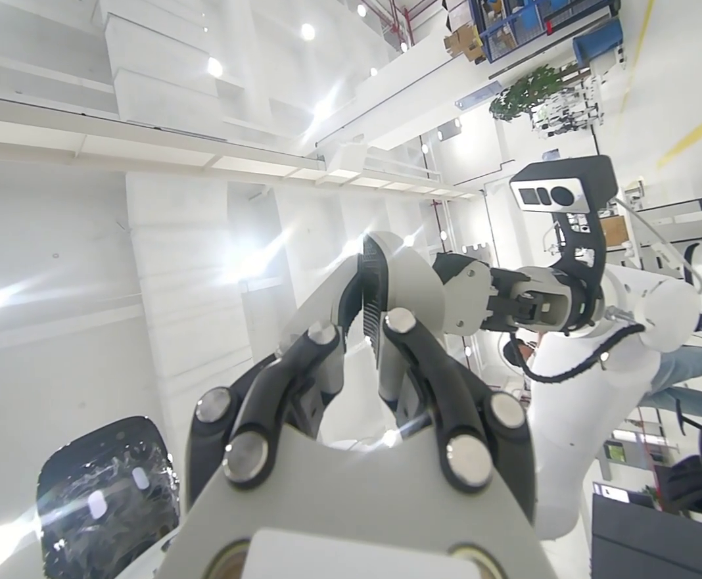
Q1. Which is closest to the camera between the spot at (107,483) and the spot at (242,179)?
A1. the spot at (107,483)

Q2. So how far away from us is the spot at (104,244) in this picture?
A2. ~390 cm

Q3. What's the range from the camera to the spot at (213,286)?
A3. ~462 cm

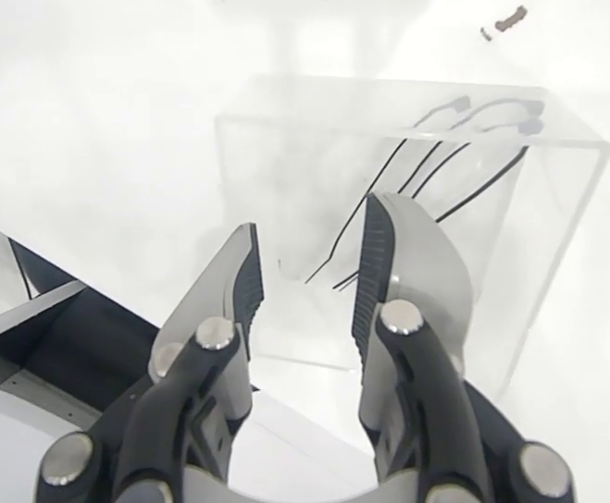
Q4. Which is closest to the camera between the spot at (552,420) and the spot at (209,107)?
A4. the spot at (209,107)

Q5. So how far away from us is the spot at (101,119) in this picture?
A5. ~16 cm

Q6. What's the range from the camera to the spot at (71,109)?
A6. ~16 cm

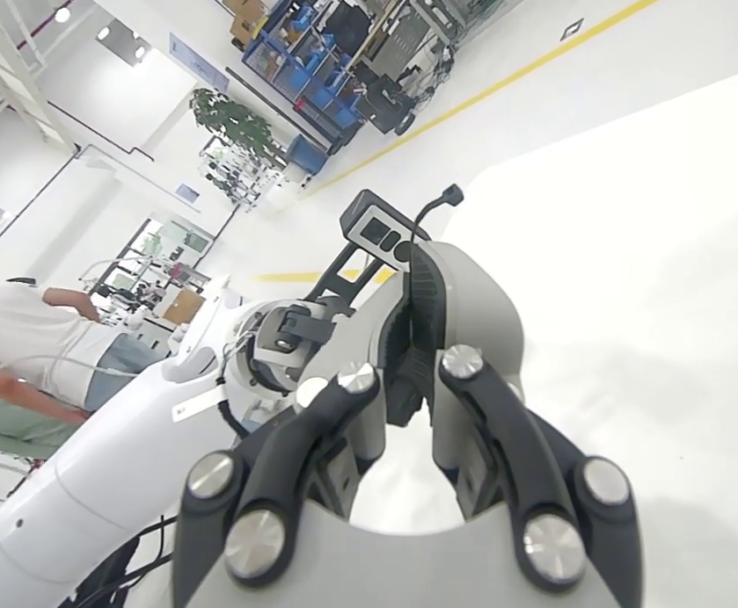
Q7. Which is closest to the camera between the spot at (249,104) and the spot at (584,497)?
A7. the spot at (584,497)

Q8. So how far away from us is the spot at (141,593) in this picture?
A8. ~271 cm

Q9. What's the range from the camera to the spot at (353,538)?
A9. ~7 cm

